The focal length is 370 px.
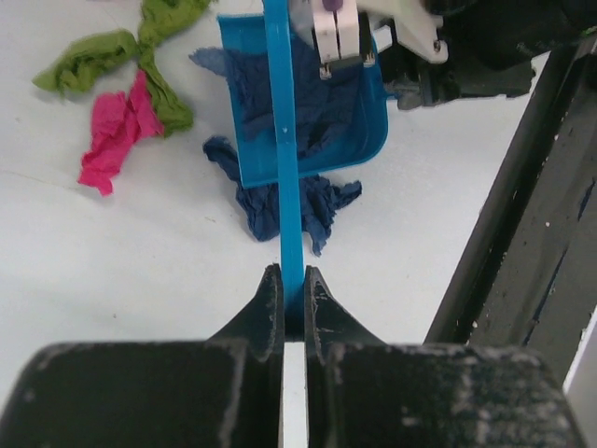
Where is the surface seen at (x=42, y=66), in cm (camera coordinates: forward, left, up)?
(30.5, 21.9, 13.5)

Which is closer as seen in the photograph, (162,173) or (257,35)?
(257,35)

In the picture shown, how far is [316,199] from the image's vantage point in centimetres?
32.4

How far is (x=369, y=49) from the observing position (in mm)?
142

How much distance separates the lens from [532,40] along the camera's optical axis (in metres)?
0.163

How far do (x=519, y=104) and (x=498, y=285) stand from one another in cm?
18.7

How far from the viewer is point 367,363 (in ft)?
0.112

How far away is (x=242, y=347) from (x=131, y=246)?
1.033 ft

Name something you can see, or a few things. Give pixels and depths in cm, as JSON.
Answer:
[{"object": "blue dustpan", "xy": [364, 131], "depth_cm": 28.3}, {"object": "thin blue stick", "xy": [283, 140], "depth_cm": 13.5}]

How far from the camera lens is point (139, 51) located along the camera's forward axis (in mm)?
312

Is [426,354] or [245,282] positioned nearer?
[426,354]

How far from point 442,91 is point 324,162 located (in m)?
0.116

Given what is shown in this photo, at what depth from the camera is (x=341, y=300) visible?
347 millimetres

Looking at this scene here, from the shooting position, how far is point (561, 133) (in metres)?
0.377

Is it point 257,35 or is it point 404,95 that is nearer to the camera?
point 404,95

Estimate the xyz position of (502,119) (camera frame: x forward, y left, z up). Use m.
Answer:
(0.369, -0.205, 0.109)

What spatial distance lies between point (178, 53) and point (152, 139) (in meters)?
0.080

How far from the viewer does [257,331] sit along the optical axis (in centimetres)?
8.3
